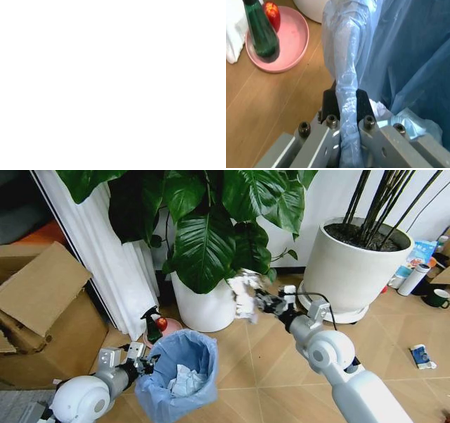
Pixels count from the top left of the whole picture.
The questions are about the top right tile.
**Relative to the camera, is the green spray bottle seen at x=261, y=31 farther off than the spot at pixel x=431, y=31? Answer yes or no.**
yes

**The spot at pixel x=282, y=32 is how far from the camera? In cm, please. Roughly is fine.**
The spot at pixel x=282, y=32 has a depth from the camera of 48 cm.

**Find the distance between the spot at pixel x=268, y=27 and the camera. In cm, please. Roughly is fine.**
The spot at pixel x=268, y=27 is at a depth of 38 cm.

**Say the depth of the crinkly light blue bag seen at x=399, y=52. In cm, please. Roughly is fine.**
The crinkly light blue bag seen at x=399, y=52 has a depth from the camera of 23 cm.

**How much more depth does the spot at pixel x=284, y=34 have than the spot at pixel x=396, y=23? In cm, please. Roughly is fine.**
Relative to the camera, the spot at pixel x=284, y=34 is deeper than the spot at pixel x=396, y=23 by 29 cm.

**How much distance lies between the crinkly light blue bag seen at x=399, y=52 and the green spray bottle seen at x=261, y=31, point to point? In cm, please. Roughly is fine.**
The actual distance between the crinkly light blue bag seen at x=399, y=52 and the green spray bottle seen at x=261, y=31 is close to 35 cm.

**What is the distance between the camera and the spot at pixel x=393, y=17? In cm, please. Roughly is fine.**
The camera's distance to the spot at pixel x=393, y=17 comes out to 19 cm.

